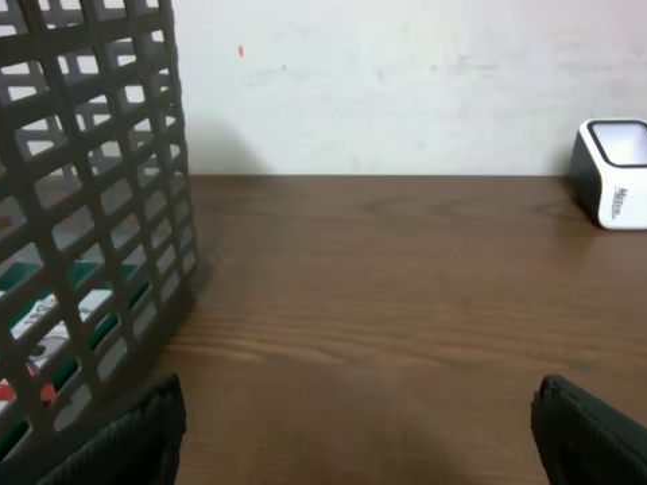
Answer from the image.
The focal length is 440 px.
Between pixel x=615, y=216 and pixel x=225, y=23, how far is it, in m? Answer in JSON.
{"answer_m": 0.505}

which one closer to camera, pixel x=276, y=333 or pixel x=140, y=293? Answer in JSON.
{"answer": "pixel x=140, y=293"}

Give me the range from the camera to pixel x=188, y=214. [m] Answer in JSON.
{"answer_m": 0.346}

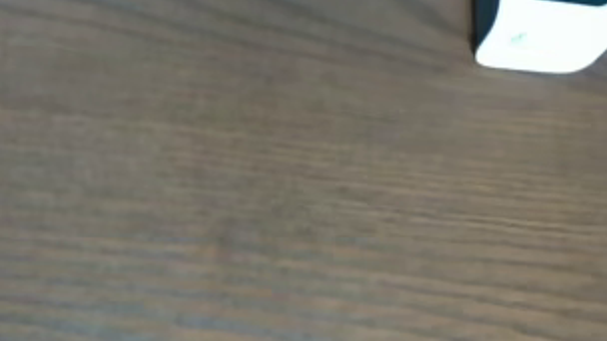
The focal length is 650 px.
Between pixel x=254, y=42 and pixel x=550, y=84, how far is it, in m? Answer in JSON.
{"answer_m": 0.209}

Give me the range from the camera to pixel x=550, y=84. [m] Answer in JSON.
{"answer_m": 0.453}

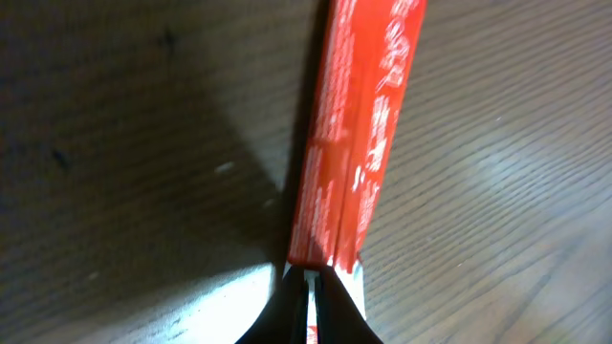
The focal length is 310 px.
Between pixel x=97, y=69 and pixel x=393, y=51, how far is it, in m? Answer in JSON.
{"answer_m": 0.078}

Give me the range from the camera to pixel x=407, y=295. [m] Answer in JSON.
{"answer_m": 0.138}

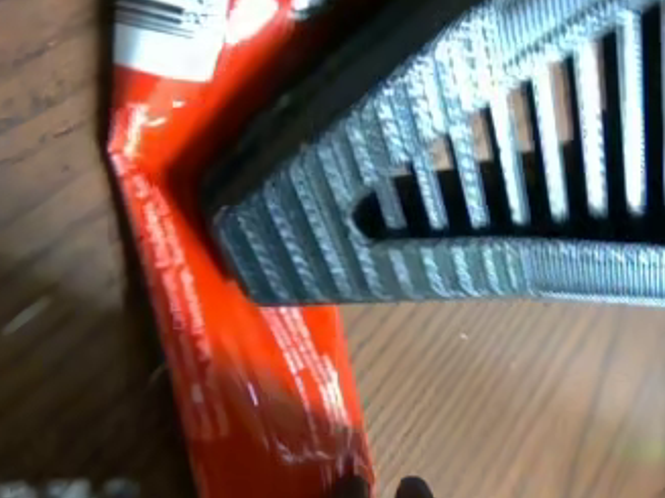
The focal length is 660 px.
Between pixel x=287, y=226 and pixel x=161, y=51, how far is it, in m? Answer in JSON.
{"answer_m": 0.022}

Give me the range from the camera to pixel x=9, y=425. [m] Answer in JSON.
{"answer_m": 0.067}

